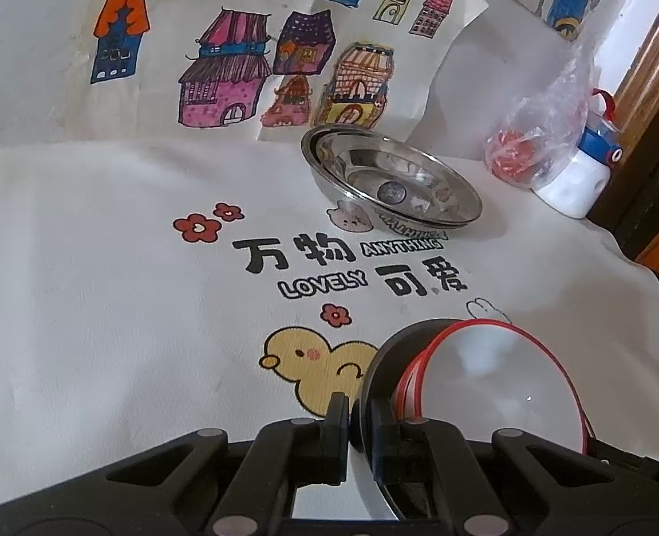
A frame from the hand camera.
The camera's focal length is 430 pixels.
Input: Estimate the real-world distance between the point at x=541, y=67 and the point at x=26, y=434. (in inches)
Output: 26.9 in.
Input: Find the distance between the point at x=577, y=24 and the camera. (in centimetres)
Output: 48.6 cm.
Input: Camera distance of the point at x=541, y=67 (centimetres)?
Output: 52.2 cm.
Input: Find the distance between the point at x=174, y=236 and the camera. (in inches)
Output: 10.1 in.
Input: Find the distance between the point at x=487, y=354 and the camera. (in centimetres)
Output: 17.4 cm.
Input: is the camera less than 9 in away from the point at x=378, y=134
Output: Nope.
